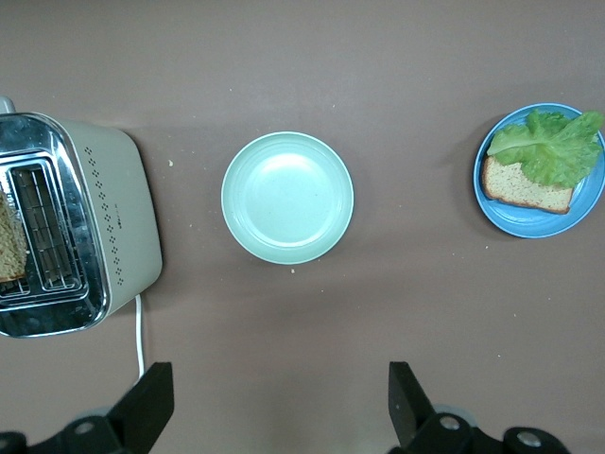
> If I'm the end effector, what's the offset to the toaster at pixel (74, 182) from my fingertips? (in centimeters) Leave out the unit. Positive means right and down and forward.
-24, -9, +23
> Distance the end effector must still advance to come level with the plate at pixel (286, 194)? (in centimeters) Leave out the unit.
41
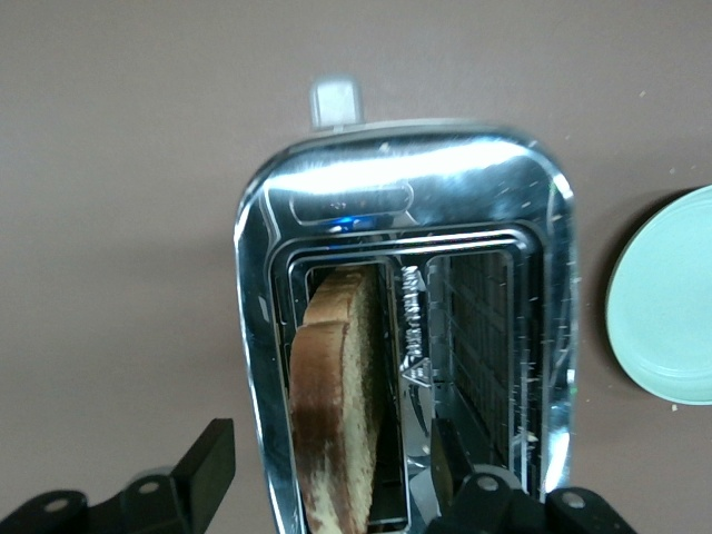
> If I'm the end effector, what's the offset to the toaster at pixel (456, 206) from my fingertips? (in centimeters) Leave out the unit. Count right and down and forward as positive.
+5, -9, +2
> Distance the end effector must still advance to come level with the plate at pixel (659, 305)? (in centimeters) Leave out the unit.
22
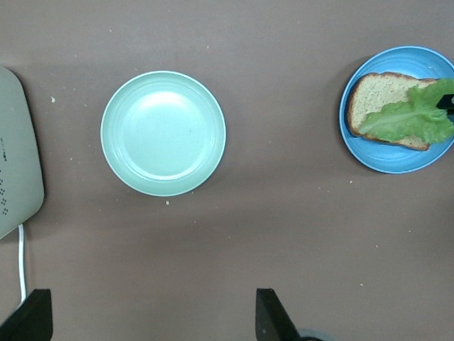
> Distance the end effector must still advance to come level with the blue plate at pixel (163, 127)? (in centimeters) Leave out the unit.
41
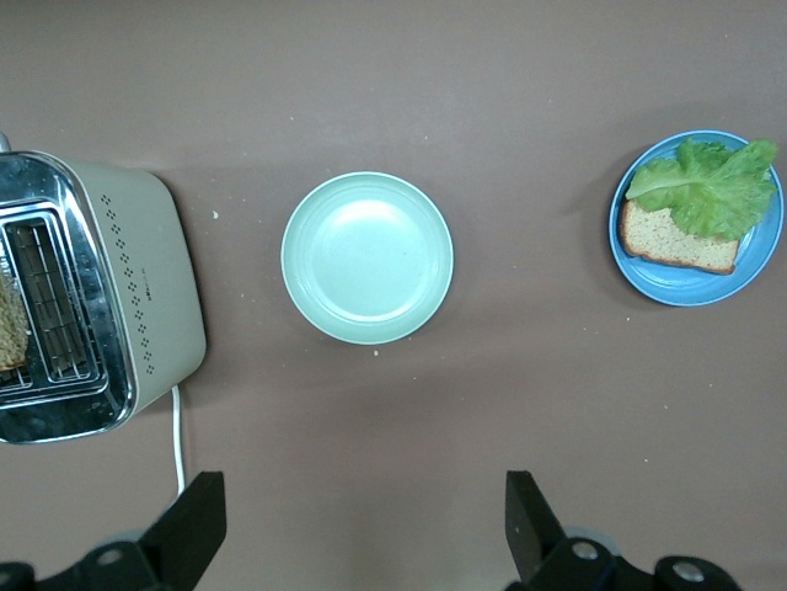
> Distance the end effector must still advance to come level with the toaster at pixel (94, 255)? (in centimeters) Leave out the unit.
24
